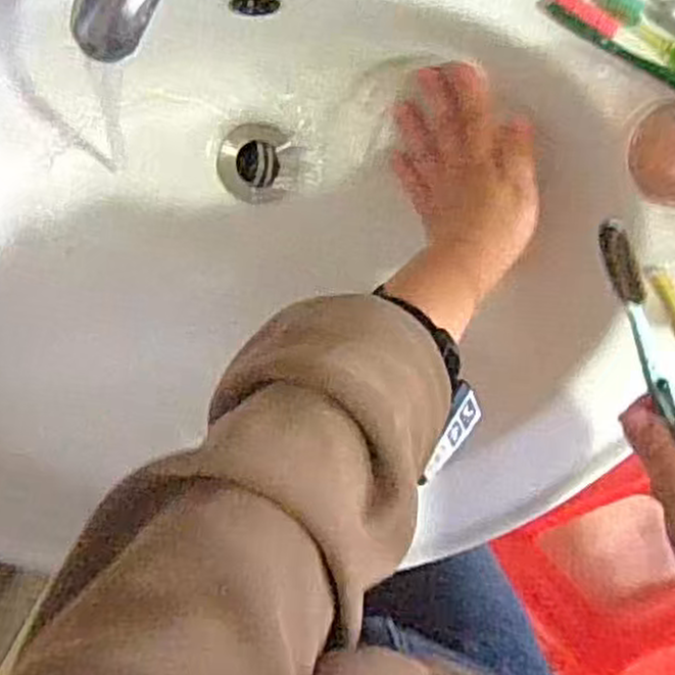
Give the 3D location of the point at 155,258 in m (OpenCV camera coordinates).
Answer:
(-0.130, -0.058, 0.560)

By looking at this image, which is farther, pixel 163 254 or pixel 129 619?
pixel 163 254

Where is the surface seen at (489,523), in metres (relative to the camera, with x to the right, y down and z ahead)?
(0.095, 0.113, 0.484)

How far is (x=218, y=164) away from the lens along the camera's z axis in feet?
1.812

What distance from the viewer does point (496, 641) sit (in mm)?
602

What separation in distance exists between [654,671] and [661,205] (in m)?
0.628

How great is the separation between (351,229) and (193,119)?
0.443 feet

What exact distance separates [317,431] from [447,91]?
28.9cm

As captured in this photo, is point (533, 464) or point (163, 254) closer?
point (533, 464)

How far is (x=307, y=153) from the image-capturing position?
55.3cm

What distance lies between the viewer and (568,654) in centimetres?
95.3

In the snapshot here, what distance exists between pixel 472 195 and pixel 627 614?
63.7cm

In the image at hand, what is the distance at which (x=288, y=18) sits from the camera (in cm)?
51.5

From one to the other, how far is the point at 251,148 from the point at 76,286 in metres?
0.155

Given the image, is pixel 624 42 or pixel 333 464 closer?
pixel 333 464

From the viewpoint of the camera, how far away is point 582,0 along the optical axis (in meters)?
0.416

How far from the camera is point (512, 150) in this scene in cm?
47.7

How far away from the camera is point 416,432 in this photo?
36.5 centimetres

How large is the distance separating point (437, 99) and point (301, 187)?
0.116m

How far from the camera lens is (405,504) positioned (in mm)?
344

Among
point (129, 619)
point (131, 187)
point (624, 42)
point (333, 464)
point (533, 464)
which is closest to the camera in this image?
point (129, 619)

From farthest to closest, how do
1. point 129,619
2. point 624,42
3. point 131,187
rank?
point 131,187
point 624,42
point 129,619

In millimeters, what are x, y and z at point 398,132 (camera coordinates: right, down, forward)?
(44, -145, 536)
